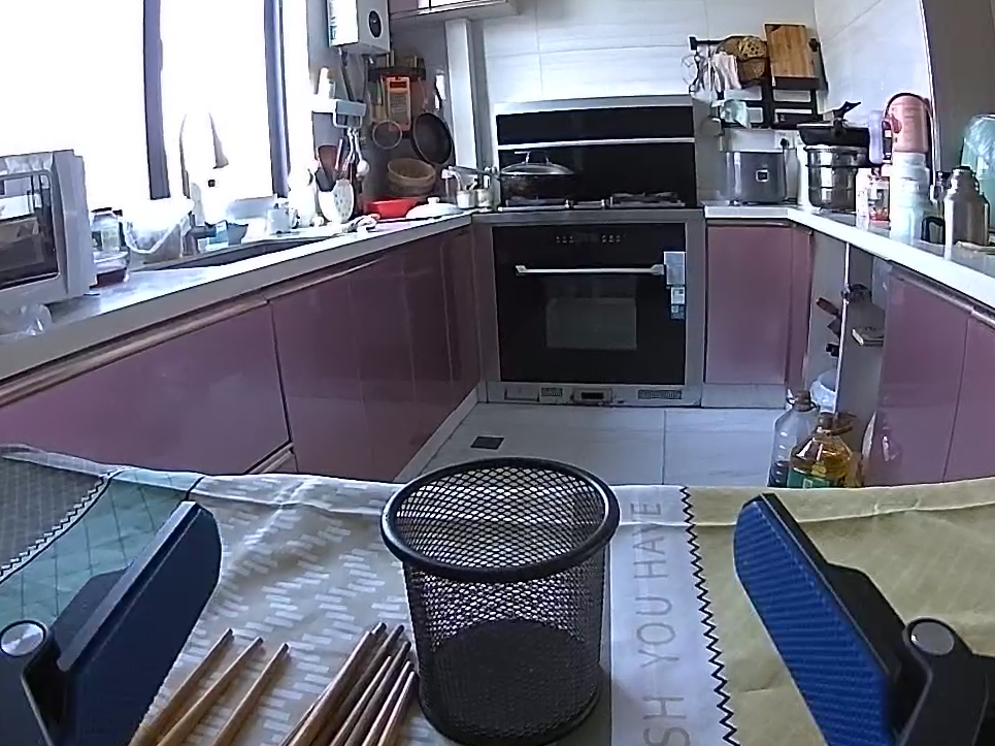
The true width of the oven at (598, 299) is 0.83 m.
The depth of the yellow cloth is 0.25 m.
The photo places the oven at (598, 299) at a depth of 2.42 m.
